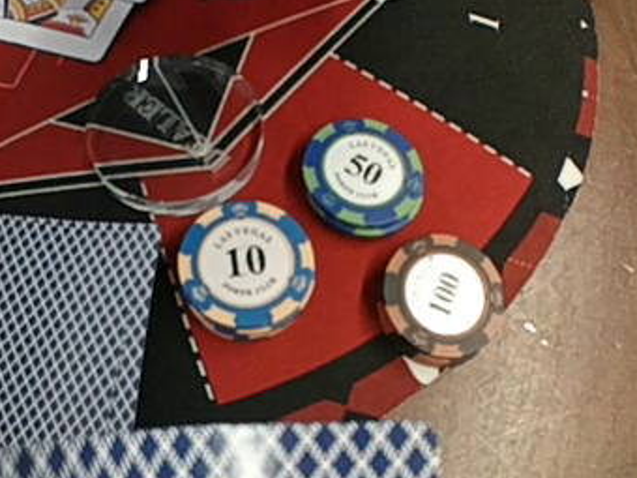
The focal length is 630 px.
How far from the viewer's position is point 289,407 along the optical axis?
182mm

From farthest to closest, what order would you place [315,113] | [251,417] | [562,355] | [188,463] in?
[315,113] → [562,355] → [251,417] → [188,463]

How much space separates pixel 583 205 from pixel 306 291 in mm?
117

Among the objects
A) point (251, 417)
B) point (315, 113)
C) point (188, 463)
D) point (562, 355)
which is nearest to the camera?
point (188, 463)

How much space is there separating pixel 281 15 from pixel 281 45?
16 millimetres

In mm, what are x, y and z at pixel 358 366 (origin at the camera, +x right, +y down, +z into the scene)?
(13, 39, 189)

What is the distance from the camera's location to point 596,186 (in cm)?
23.1

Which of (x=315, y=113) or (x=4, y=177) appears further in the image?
(x=315, y=113)

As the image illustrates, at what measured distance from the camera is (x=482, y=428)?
0.620 feet

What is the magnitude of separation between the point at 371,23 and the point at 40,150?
13.6cm

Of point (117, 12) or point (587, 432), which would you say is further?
point (117, 12)

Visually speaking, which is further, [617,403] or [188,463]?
[617,403]

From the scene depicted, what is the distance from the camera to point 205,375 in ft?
0.596

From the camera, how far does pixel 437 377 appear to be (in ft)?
0.634

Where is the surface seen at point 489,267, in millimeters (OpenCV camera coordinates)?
(55, 8, 197)

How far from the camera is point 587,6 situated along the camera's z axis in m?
0.269

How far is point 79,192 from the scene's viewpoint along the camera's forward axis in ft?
0.656

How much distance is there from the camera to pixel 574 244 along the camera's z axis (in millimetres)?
219

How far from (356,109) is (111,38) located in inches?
3.82

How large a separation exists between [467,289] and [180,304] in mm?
89

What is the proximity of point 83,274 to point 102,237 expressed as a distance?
14 millimetres

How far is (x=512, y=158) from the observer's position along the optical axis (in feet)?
0.745

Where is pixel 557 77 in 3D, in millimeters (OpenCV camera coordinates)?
(100, -68, 247)
